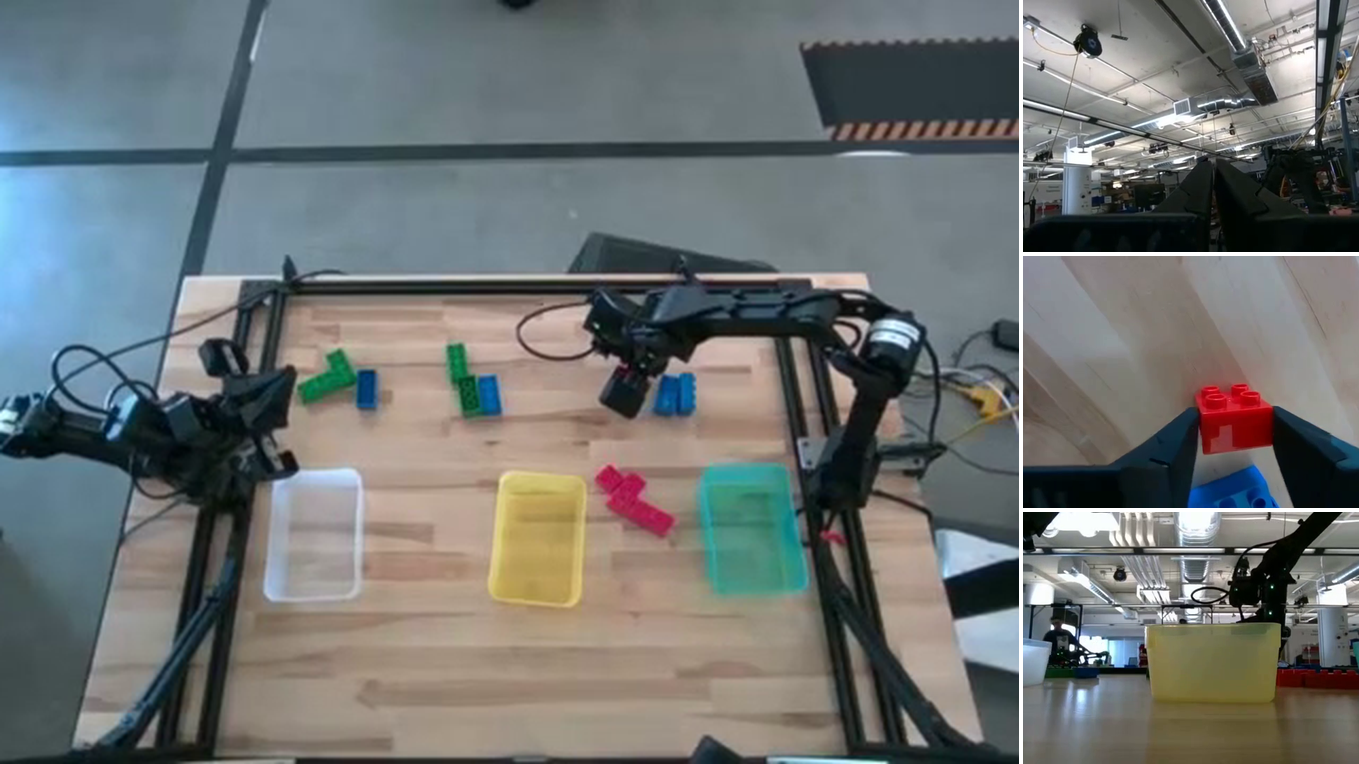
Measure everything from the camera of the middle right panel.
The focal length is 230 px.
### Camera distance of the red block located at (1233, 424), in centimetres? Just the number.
9.9

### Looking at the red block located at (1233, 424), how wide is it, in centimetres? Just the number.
3.2

